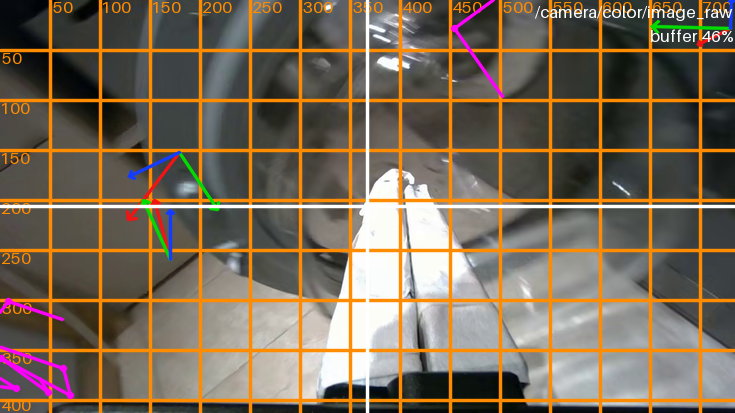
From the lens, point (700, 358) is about 62.0 centimetres away.
